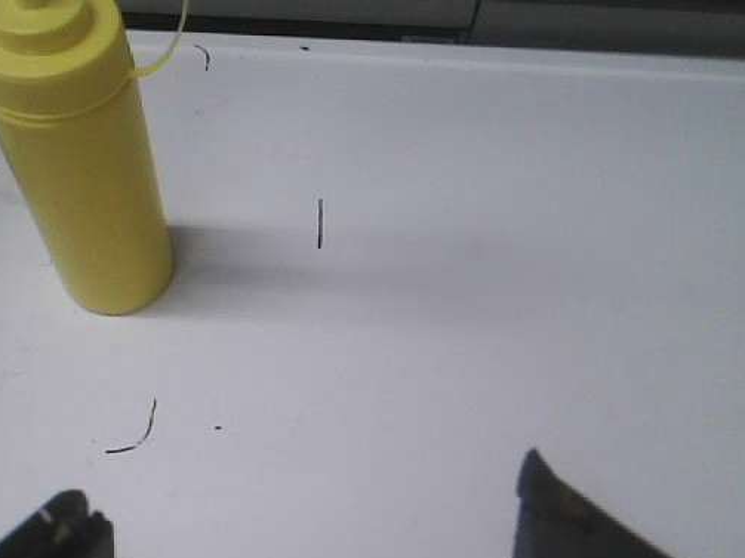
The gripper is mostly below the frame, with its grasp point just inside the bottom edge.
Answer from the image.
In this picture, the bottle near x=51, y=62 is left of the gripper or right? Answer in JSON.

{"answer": "left"}

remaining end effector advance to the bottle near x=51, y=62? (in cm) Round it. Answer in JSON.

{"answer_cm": 19}

